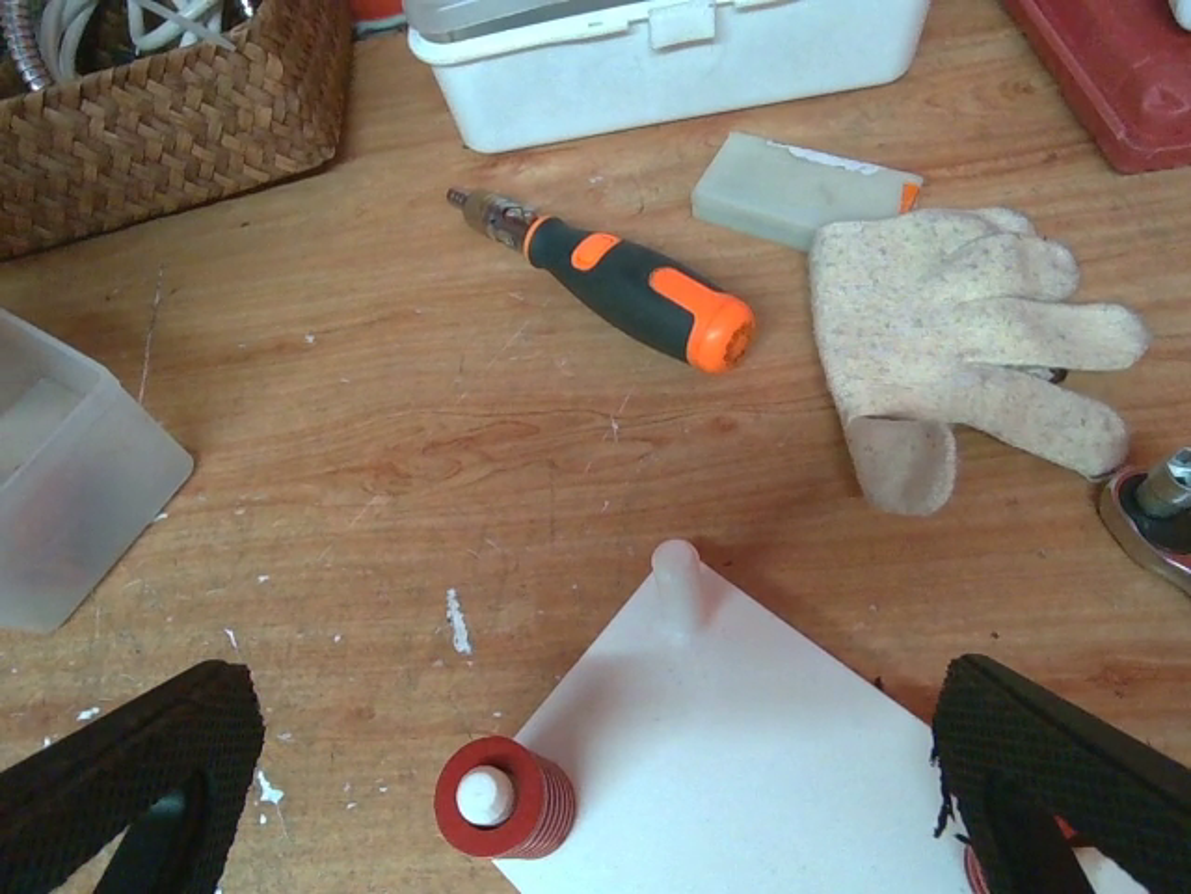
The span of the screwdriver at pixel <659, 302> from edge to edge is 3 centimetres.
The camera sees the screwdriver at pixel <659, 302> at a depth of 30 centimetres.
